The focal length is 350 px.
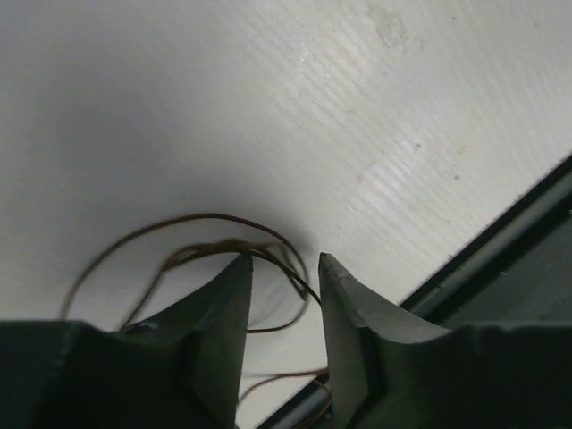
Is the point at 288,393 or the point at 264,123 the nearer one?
the point at 264,123

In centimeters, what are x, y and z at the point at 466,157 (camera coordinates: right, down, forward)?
(7.9, -2.9, 15.1)

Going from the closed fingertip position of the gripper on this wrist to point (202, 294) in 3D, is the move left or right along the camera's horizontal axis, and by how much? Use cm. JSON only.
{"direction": "left", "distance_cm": 2.1}

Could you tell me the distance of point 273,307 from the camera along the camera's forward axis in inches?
6.67

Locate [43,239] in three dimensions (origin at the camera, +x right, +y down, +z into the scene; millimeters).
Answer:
(-85, 5, 121)

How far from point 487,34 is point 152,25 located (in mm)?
114

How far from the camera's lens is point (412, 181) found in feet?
0.493

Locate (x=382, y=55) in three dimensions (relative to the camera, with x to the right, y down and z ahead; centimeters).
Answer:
(3.3, -5.7, 11.7)

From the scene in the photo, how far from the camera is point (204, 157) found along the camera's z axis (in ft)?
0.395

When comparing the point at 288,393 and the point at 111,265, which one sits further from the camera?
the point at 288,393

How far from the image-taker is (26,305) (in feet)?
0.437

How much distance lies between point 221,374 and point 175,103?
0.081 metres

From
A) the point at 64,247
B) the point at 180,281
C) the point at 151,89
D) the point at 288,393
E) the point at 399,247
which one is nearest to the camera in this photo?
the point at 151,89

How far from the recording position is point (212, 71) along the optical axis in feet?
0.349

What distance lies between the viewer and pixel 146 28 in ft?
0.315

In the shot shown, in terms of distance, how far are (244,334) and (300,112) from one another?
0.082 metres

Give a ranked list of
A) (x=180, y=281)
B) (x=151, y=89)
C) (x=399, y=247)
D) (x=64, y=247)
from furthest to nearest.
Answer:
(x=399, y=247)
(x=180, y=281)
(x=64, y=247)
(x=151, y=89)

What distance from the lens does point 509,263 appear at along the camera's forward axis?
200 mm

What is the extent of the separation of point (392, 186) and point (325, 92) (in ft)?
0.172

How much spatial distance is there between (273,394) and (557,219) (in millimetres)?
192

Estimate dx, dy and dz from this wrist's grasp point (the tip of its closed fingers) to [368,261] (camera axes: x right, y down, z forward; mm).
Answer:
(42, 1, 20)

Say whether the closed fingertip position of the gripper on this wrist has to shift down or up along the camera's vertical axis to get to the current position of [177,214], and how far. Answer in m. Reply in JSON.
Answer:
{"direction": "up", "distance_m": 0.021}

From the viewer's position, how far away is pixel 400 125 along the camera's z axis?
0.439 feet

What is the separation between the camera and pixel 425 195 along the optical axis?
0.513 feet

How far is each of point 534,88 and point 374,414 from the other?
0.146m

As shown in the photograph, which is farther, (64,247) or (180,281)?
(180,281)

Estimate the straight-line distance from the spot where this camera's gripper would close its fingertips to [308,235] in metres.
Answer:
0.017
